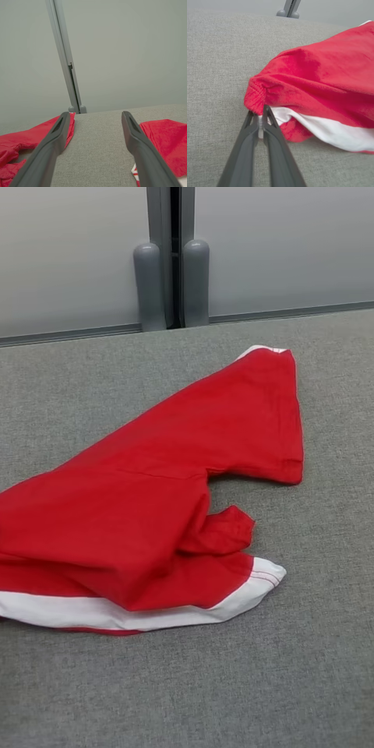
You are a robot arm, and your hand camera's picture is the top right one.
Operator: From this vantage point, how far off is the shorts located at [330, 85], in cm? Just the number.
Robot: 12.9
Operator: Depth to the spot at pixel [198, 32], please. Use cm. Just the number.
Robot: 19.2
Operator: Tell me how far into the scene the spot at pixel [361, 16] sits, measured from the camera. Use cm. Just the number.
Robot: 73.6
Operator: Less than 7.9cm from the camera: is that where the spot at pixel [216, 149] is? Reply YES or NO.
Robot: NO
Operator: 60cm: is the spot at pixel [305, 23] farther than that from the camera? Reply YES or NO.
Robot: NO
